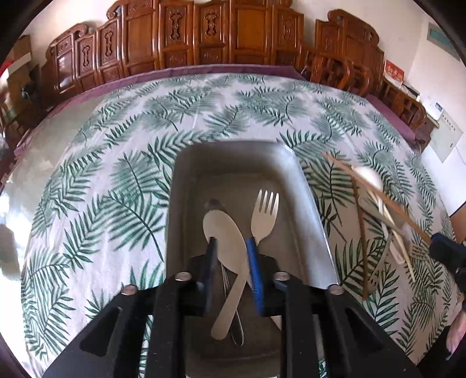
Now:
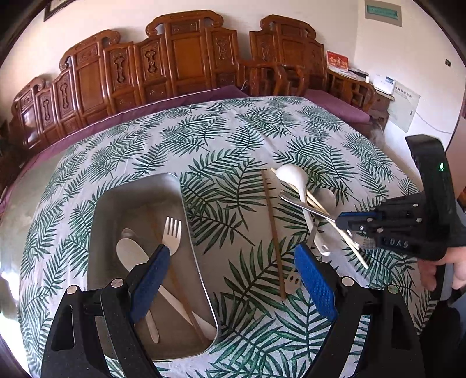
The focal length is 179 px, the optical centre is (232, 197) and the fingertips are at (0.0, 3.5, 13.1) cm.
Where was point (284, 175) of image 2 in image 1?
[367, 177]
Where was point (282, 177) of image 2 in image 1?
[366, 178]
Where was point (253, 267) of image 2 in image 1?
[345, 264]
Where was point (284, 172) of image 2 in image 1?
[367, 174]
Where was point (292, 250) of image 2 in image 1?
[373, 253]
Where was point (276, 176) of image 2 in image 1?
[361, 175]
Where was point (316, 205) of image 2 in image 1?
[389, 214]
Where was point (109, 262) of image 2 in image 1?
[180, 236]
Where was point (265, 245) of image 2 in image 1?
[354, 244]
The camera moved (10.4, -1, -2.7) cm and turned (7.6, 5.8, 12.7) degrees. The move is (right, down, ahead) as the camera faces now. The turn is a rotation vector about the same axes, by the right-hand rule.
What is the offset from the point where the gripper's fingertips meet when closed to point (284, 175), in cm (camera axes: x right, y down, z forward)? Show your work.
Same point in image 1: (367, 177)
Lens distortion: too large to triangulate
Depth by eye ≈ 25.5 cm
Right of the camera ≈ 7.6 cm
Down from the camera ≈ -3.3 cm
From the fingertips = (right, down, depth) − fingertips = (7.6, -3.3, 25.5) − (0.0, 3.5, 13.1) = (7.6, -6.8, 12.4) cm
If I closed now, would that point be between the fingertips? no
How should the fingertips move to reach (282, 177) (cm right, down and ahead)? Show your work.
Same point in image 1: (366, 178)
Lens distortion: too large to triangulate
Depth by eye ≈ 25.8 cm
Right of the camera ≈ 7.4 cm
Down from the camera ≈ -3.1 cm
From the fingertips = (right, down, depth) − fingertips = (7.4, -3.1, 25.8) − (0.0, 3.5, 13.1) = (7.4, -6.6, 12.7) cm
If I closed now, would that point be between the fingertips? no
